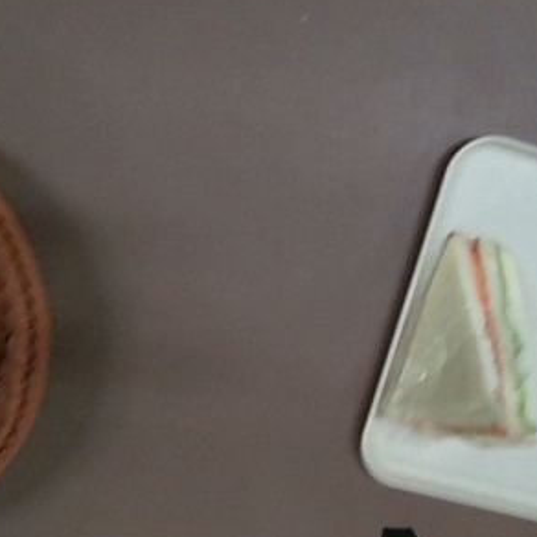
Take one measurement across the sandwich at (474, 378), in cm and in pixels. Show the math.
Physical span ≈ 12.9 cm
Opposite edges: (452, 436), (515, 273)
Span in the image = sqrt((515 - 452)^2 + (436 - 273)^2) = 175 px
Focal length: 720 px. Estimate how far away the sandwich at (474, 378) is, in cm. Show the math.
Depth = focal length * physical span / span in the image = 720 * 12.9 / 175 = 53.1 cm
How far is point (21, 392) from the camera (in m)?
0.455
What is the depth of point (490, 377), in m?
0.524
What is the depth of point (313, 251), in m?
0.510
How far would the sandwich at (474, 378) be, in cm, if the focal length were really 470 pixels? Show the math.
Depth = focal length * physical span / span in the image = 470 * 12.9 / 175 = 34.6 cm
